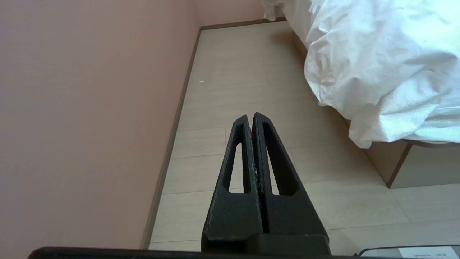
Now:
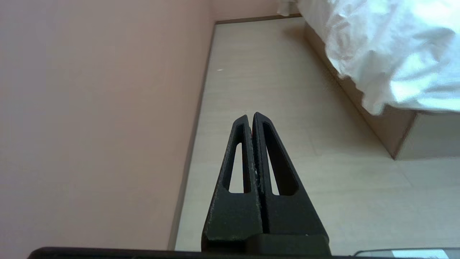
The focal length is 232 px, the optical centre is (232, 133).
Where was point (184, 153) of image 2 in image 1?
[151, 187]
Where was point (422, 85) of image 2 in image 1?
[418, 118]
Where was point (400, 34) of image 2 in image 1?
[389, 59]
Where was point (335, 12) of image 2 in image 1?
[314, 25]
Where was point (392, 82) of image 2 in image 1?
[382, 117]
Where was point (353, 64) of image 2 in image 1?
[334, 92]
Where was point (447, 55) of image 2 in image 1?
[449, 84]
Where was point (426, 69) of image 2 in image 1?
[422, 101]
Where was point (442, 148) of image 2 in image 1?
[444, 175]
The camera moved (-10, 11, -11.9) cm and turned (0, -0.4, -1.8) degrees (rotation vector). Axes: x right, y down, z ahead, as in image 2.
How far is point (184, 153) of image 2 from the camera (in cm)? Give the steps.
Match in image 1: (151, 187)
Lens distortion: small
Without the rotation = (151, 187) rotated by (0, 0.4, 1.8) degrees = (151, 184)
Shift in x = 151 − 184 = -33 px
Pixels from centre = 151 − 232 = -81 px
Depth = (focal length × move right − pixels from centre × move ahead) / shift = (232 × (-10) − (-81) × (-11.9)) / (-33) = (-2320 − 963.9) / (-33) = -3283.9 / (-33) = 99.5 cm
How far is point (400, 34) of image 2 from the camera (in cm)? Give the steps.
Match in image 1: (389, 59)
Lens distortion: small
Without the rotation = (389, 59) rotated by (0, 0.4, 1.8) degrees = (394, 64)
Shift in y = 64 − 34 = 30 px
Pixels from centre = 64 − 133 = -69 px
Depth = (focal length × move down − pixels from centre × move ahead) / shift = (232 × 11 − (-69) × (-11.9)) / 30 = (2552 − 821.1) / 30 = 1730.9 / 30 = 57.7 cm
